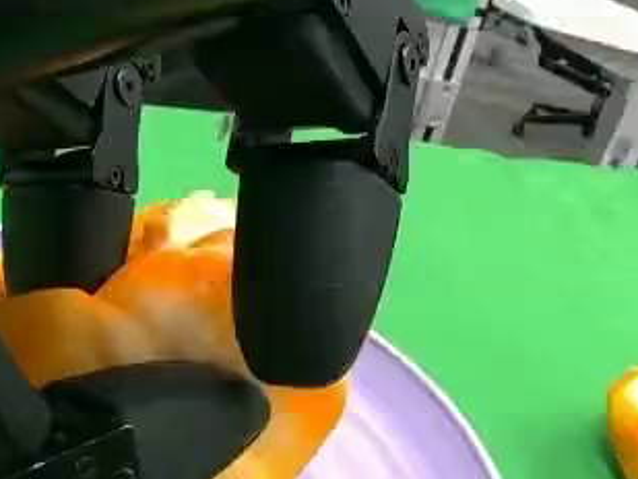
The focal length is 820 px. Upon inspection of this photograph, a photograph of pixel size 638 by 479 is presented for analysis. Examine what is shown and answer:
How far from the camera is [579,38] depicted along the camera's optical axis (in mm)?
1060

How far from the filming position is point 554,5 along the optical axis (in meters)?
1.188

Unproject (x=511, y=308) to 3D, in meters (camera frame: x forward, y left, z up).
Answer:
(0.357, -0.083, -0.030)

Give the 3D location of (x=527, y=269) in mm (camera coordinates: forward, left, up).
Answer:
(402, -102, -15)

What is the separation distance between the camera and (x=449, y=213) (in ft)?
1.464

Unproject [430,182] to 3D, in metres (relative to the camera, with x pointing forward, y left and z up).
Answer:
(0.489, -0.066, 0.034)

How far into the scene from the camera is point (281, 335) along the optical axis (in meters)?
0.117

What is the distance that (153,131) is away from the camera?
1.476 feet

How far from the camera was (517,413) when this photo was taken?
0.927 ft

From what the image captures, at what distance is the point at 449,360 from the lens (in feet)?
1.000

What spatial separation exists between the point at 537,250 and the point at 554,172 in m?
0.169

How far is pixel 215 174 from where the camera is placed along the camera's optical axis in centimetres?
41.3

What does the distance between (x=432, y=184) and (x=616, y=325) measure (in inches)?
5.96

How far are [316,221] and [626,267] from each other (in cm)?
36.4

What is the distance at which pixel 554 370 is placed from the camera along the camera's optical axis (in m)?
0.317
